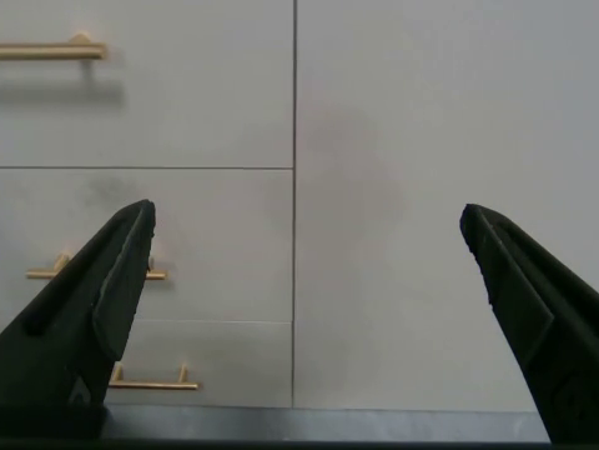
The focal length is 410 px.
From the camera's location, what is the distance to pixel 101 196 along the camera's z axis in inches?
14.63

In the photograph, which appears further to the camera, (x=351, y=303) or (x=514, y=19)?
(x=351, y=303)

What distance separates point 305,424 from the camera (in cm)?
68.0

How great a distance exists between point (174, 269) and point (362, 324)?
25.0 centimetres

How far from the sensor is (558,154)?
0.359m

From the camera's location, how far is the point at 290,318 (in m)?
0.515

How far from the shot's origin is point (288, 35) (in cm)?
27.8

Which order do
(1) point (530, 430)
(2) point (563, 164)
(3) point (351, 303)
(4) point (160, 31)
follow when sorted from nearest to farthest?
(4) point (160, 31) < (2) point (563, 164) < (3) point (351, 303) < (1) point (530, 430)

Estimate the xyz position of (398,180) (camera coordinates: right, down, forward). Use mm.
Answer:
(89, -40, 372)

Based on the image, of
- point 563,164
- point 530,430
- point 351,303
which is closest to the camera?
point 563,164

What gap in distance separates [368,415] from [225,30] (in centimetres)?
64.7

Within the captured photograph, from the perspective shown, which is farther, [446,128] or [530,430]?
[530,430]

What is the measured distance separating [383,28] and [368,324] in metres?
0.367

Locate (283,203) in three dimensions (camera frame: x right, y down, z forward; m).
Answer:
(-0.016, -0.020, 0.385)

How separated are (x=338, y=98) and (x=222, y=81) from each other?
0.290 ft

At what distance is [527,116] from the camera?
33.2 centimetres

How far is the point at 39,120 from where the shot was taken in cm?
31.4

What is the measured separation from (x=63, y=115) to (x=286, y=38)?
0.187 metres

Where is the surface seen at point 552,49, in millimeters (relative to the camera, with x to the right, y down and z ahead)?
(179, -125, 294)

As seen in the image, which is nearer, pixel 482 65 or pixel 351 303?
pixel 482 65

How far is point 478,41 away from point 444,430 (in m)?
0.616

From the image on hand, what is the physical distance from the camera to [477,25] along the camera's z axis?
0.279m

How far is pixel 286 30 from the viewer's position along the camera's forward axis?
10.85 inches
